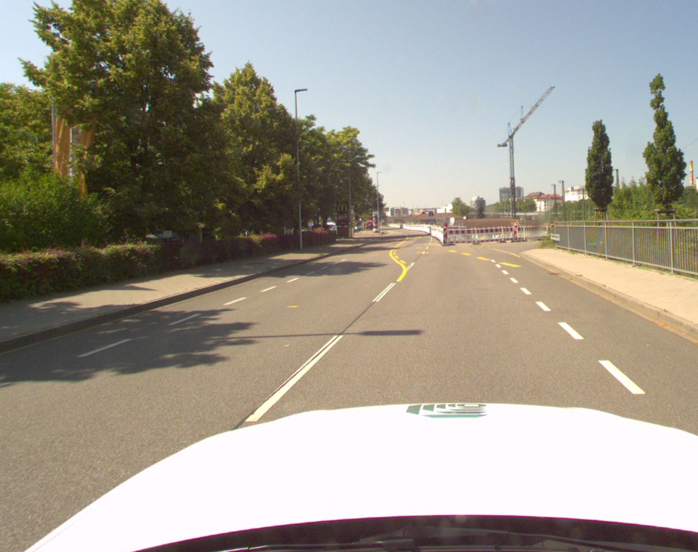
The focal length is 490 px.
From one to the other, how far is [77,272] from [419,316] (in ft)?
31.9

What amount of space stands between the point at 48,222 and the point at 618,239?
16.7m

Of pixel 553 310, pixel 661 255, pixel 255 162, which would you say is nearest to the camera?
pixel 553 310

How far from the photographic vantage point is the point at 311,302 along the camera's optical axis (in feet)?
34.3

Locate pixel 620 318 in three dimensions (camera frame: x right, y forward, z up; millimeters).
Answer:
(4133, 6898, -672)

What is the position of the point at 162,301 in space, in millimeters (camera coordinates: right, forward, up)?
(-3873, 11688, -483)

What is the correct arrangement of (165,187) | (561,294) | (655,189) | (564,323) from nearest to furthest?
(564,323)
(561,294)
(655,189)
(165,187)

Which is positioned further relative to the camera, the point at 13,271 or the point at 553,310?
the point at 13,271

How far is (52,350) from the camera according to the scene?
25.5ft

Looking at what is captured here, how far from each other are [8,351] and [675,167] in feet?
55.4

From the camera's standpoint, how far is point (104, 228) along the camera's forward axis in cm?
1679

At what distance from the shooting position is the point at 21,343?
833cm

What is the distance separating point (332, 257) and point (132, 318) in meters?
15.9

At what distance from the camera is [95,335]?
8.67 meters

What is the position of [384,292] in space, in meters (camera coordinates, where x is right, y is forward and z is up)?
(0.88, 11.18, -0.34)

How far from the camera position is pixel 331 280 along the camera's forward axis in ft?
48.2

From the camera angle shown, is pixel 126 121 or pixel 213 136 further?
pixel 213 136

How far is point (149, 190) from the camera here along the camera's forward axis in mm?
19176

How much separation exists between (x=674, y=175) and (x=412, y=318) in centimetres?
1220

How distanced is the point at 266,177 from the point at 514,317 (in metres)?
22.5

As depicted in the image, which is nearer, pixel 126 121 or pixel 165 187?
pixel 126 121

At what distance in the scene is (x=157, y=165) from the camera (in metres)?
19.8

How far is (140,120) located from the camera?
19.1 metres
